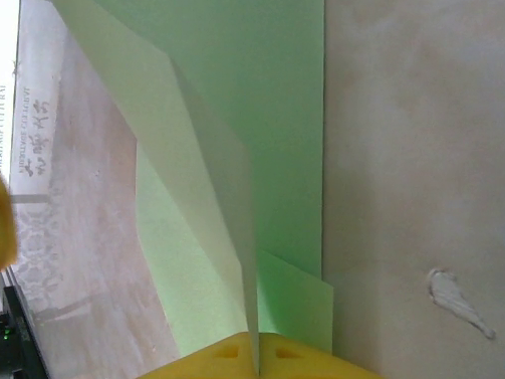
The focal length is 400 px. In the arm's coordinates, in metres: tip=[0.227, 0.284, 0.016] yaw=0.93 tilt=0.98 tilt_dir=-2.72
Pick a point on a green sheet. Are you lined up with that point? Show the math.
Green sheet: at (239, 26)
Going straight down, the gripper lands at: (281, 345)
Error right in the picture ≈ -0.016 m
Error up in the picture ≈ 0.083 m
Picture right, in the arm's axes = (cos(yaw), sin(yaw)) = (cos(0.93), sin(0.93)) = (0.598, 0.802)
Picture up, in the arm's axes = (-sin(yaw), cos(yaw)) = (-0.802, 0.598)
Move = error right × picture right + error up × picture up = -0.016 × (0.598, 0.802) + 0.083 × (-0.802, 0.598) = (-0.076, 0.037) m
New position = tip + move = (0.227, 0.284) + (-0.076, 0.037) = (0.151, 0.321) m
Length of the move = √((-0.076)² + 0.037²) = 0.085 m
Lined up (within 0.02 m)? 0.085 ≥ 0.02, so no
